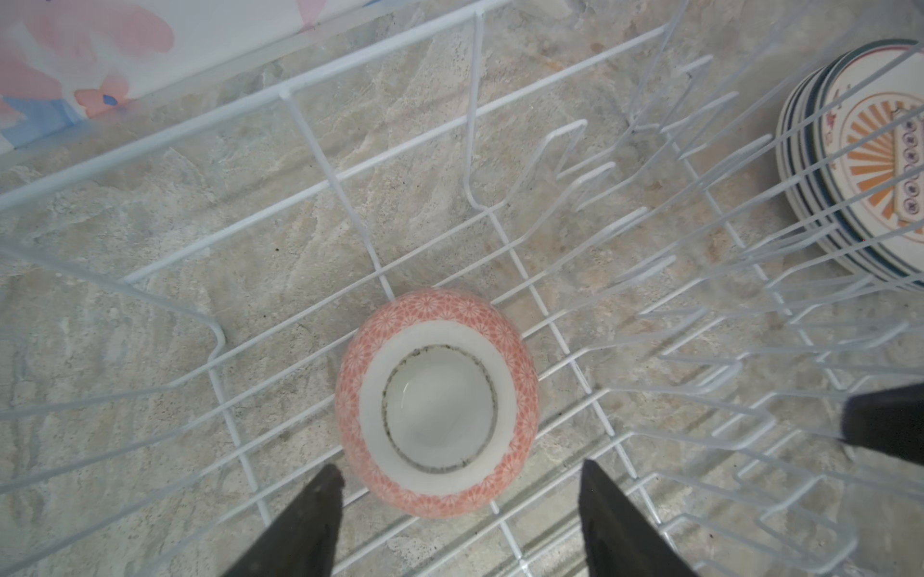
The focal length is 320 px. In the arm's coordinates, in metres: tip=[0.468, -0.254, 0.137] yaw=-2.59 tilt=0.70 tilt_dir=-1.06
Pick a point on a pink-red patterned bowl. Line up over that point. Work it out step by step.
Pink-red patterned bowl: at (437, 404)
Where the gripper would land: (448, 453)
Gap right in the picture ≈ -0.004 m
Gap up in the picture ≈ 0.018 m
Picture right, in the arm's axes = (cos(yaw), sin(yaw)) = (cos(-2.59), sin(-2.59)) = (-0.852, -0.524)
Picture up, in the arm's axes = (-sin(yaw), cos(yaw)) = (0.524, -0.852)
Move = gap right * picture right + gap up * picture up = -0.004 * (-0.852, -0.524) + 0.018 * (0.524, -0.852) = (0.013, -0.013) m
Goal = tip + move = (0.468, -0.254) + (0.013, -0.013) = (0.481, -0.267) m
Distance to move = sqrt(0.013^2 + (-0.013)^2) = 0.018 m
Lined up before moving (within 0.02 m)? 0.018 < 0.02, so yes
